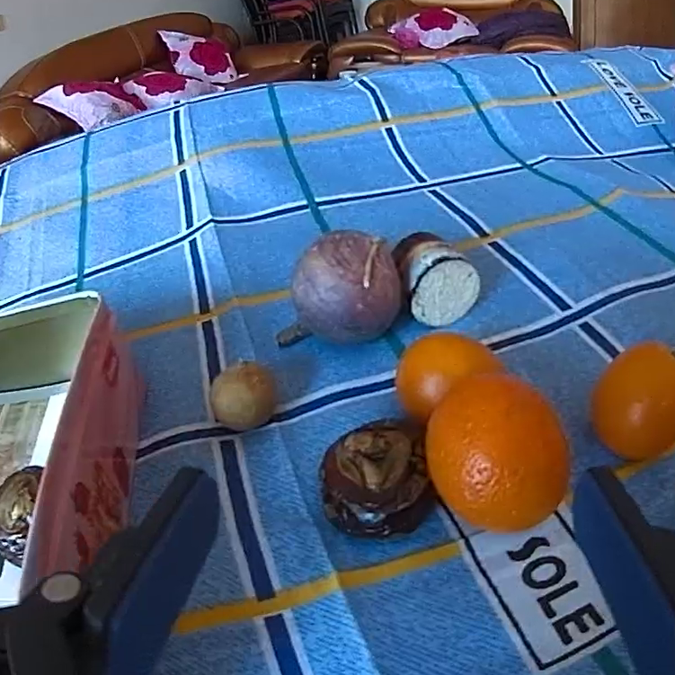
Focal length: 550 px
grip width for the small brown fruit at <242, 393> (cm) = 2.5
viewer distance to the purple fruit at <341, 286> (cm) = 20.8
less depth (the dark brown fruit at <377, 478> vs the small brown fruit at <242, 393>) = dark brown fruit
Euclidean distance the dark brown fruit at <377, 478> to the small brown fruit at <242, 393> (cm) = 6.4
